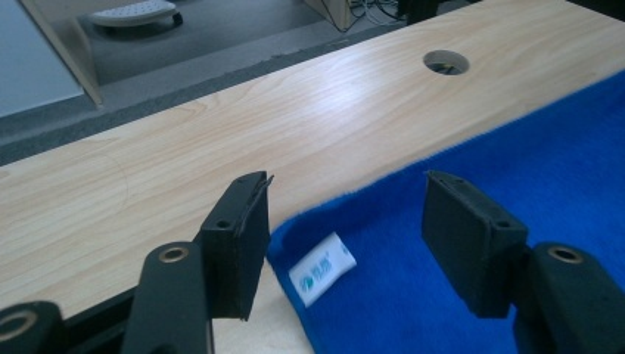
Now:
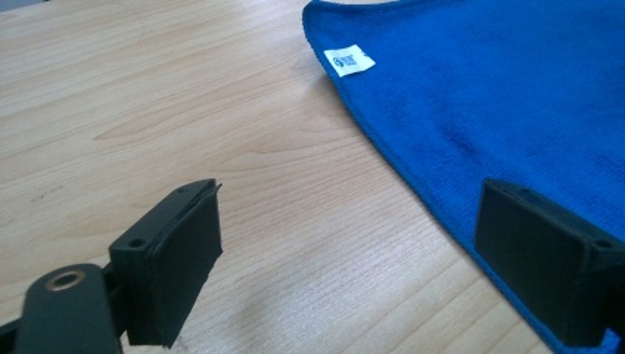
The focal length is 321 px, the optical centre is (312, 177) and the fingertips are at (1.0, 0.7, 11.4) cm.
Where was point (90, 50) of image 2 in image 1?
[73, 223]
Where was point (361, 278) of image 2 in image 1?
out of view
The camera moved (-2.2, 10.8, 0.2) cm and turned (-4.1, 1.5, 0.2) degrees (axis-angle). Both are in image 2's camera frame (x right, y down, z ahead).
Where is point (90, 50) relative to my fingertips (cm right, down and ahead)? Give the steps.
Same point in image 1: (73, 223)
Lens distortion: small
With the camera's turn undone = (73, 223) rotated by (4.1, -1.5, -0.2) degrees = (62, 201)
Shift in y = 201 - 50 = 151 px
Pixels from centre = 201 - 177 = 24 px
Depth = (focal length × move down - pixels from centre × move ahead) / shift = (321 × 10.8 - 24 × 0.2) / 151 = (3466.8 - 4.8) / 151 = 3462 / 151 = 22.9 cm
Right of the camera ≈ -16.0 cm
Down from the camera ≈ -9.2 cm
From the fingertips = (right, down, depth) - fingertips = (-16.0, -9.2, 22.9) - (1.0, 0.7, 11.4) = (-17.0, -9.9, 11.5) cm
Would the fingertips close on that exact spot? no
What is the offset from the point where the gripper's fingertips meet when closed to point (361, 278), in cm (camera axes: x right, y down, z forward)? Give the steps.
Same point in image 1: out of view, so can't triangulate
Estimated depth ≈ 13.5 cm
Right of the camera = (x - centre x) × depth / focal length = (361 - 312) × 13.5 / 321 = 2.1 cm
Down from the camera = (y - centre y) × depth / focal length = (278 - 177) × 13.5 / 321 = 4.2 cm
From the fingertips = (right, down, depth) - fingertips = (2.1, 4.2, 13.5) - (1.0, 0.7, 11.4) = (1.1, 3.5, 2.1) cm
Would the fingertips close on that exact spot? no
